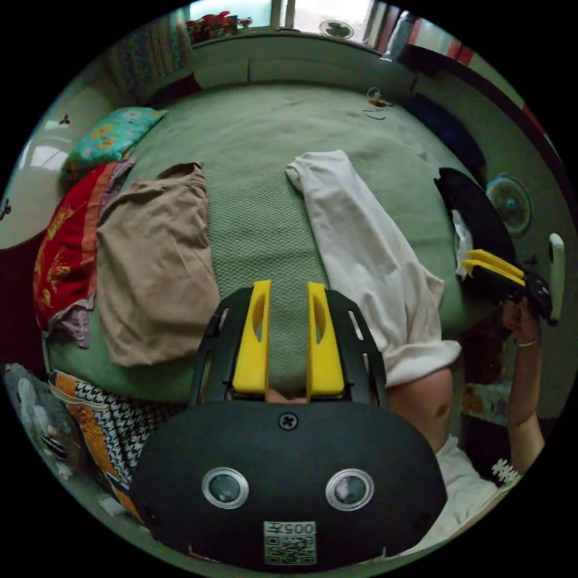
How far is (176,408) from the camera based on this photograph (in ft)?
1.49

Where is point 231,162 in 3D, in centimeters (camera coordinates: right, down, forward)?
(-15.0, -32.7, 33.2)

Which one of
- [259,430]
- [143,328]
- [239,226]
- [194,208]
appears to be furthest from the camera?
[239,226]

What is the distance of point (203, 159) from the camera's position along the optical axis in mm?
333

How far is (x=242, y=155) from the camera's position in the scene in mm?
340

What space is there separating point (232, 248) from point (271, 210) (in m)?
0.11

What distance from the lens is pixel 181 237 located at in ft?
0.78

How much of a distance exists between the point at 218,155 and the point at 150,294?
39.0cm

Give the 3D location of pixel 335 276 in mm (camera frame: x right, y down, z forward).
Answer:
(78, -31, 298)

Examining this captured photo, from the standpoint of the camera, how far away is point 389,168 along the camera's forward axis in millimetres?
377

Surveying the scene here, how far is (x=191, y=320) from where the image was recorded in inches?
9.12

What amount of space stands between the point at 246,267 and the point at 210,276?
0.07m

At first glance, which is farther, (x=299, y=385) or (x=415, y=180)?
(x=415, y=180)

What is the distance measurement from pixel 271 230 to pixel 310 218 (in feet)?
0.28

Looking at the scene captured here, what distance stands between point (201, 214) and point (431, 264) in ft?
1.66

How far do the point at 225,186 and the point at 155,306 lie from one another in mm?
282

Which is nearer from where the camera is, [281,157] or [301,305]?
[301,305]

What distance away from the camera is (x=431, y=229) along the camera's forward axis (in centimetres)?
33.9

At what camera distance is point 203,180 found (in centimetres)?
25.9

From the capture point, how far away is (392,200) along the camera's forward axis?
34.9 cm

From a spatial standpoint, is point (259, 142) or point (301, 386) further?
point (259, 142)

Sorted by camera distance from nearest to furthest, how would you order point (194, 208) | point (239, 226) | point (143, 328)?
point (143, 328) < point (194, 208) < point (239, 226)

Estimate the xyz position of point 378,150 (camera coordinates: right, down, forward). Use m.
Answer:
(0.284, -0.466, 0.392)
